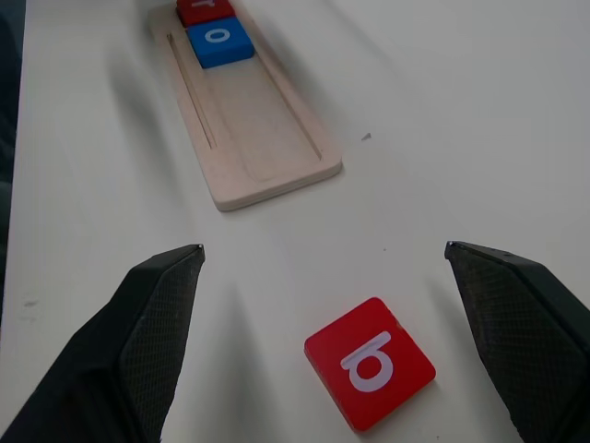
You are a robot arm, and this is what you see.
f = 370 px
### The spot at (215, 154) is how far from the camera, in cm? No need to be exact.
That's 18cm.

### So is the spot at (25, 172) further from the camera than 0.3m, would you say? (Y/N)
N.

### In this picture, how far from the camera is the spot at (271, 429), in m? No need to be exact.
Roughly 0.12m from the viewpoint.

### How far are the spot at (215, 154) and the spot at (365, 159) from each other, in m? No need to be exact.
It's about 0.07m.

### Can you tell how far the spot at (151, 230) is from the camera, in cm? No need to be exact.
Looks like 16cm.

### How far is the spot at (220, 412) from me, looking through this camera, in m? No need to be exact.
Looks like 0.12m.

